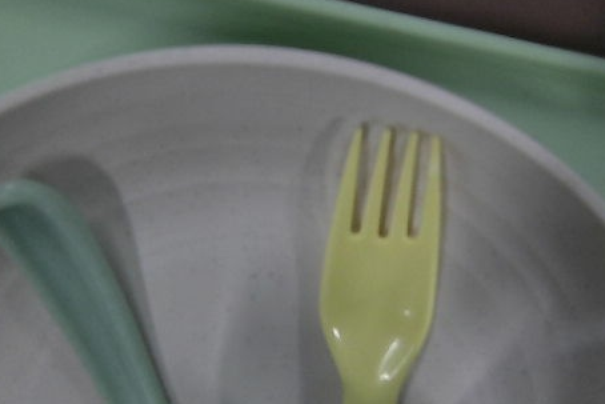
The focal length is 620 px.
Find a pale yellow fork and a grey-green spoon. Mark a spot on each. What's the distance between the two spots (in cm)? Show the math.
Pale yellow fork: pixel (379, 316), depth ~ 13.9 cm
Grey-green spoon: pixel (97, 327), depth ~ 13.9 cm
Difference in the image plane ~ 6.3 cm
Depth difference = 13.9 - 13.9 = 0.0 cm
Total distance = sqrt(difference in the image plane**2 + depth difference**2) = sqrt(6.3**2 + 0.0**2) = 6.3 cm
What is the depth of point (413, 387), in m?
0.15
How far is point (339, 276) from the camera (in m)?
0.14
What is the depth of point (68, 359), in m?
0.15
